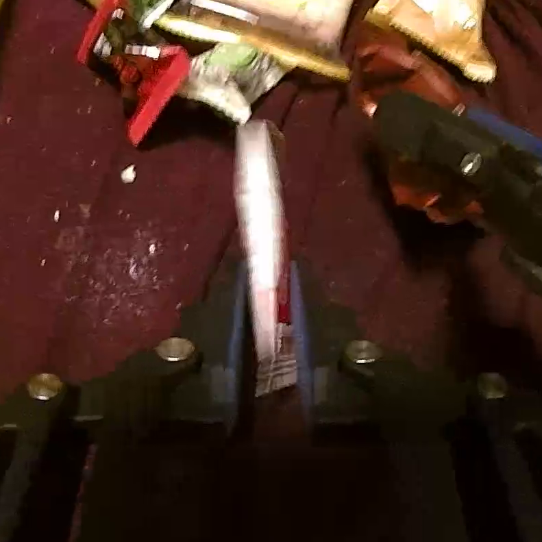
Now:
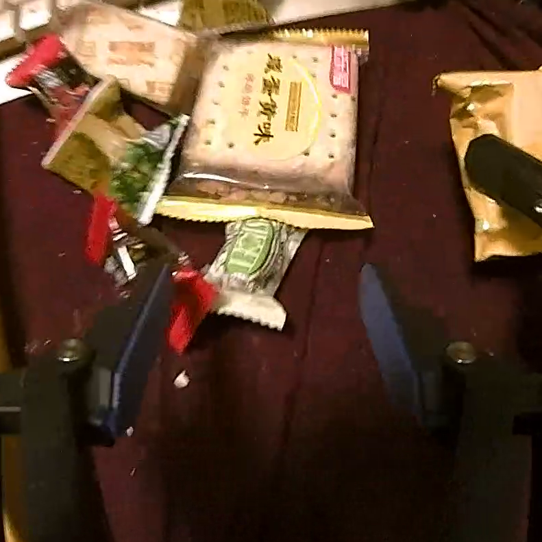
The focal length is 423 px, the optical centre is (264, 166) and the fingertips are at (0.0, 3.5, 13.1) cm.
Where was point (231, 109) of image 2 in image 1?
out of view
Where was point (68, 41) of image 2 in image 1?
out of view
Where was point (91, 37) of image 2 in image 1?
out of view
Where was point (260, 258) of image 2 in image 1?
[240, 63]
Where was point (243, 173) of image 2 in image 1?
[241, 8]
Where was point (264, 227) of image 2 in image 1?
[249, 49]
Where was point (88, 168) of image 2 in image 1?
out of view
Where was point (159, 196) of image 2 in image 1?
[161, 13]
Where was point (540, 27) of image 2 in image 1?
[537, 5]
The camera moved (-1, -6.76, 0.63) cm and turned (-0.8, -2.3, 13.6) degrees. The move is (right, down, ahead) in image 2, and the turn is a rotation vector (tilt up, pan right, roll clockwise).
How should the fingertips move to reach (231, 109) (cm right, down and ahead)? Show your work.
In image 1: out of view, so can't triangulate
Depth by eye: about 17.3 cm
Right of the camera = (x - centre x) * depth / focal length = (231 - 264) * 17.3 / 423 = -1.3 cm
Down from the camera = (y - centre y) * depth / focal length = (109 - 166) * 17.3 / 423 = -2.3 cm
Offset = (right, down, depth) - fingertips = (-1.3, -2.3, 17.3) - (0.0, 3.5, 13.1) = (-1.3, -5.8, 4.2) cm
Between the fingers? no
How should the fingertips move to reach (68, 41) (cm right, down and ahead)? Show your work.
In image 1: out of view, so can't triangulate
Depth by eye: about 19.8 cm
Right of the camera: about -10.3 cm
Down from the camera: about -6.6 cm
Offset = (right, down, depth) - fingertips = (-10.3, -6.6, 19.8) - (0.0, 3.5, 13.1) = (-10.3, -10.1, 6.7) cm
Between the fingers? no
